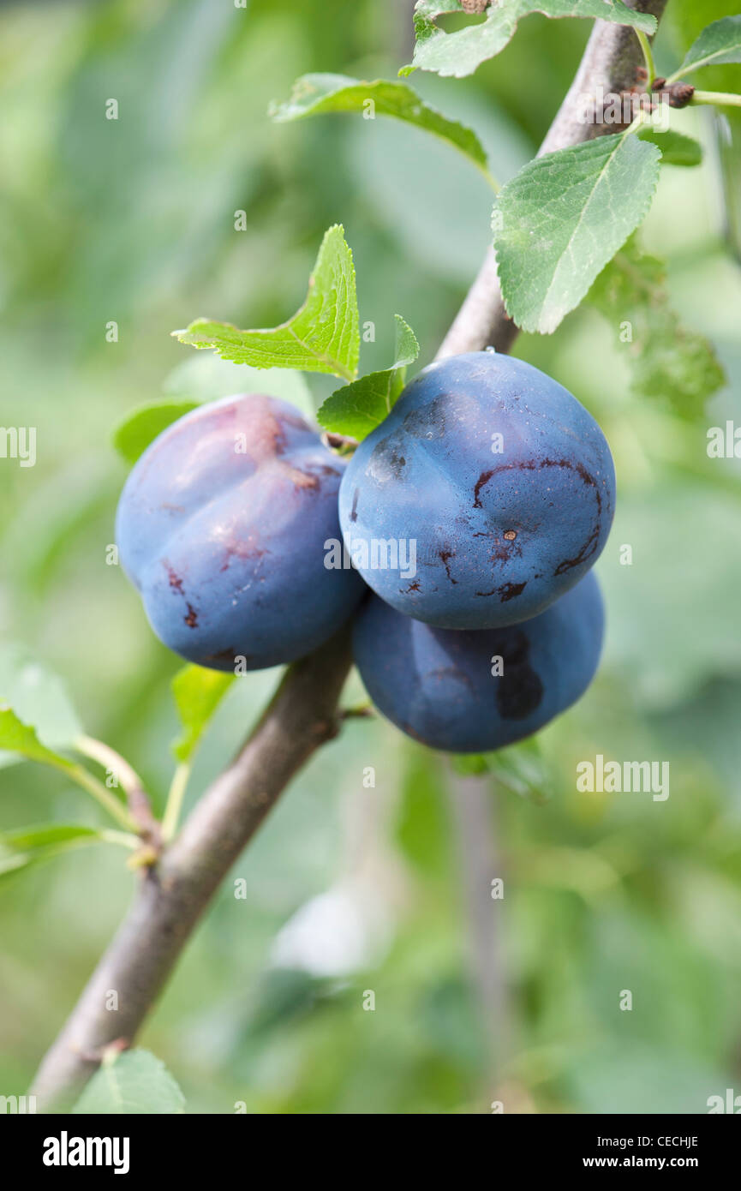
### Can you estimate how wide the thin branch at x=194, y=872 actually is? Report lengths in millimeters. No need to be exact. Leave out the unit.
11

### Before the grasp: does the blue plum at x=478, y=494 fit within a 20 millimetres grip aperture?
No.

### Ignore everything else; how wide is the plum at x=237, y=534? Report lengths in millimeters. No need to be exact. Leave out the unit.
45

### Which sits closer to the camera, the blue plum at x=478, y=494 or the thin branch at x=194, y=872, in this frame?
blue plum

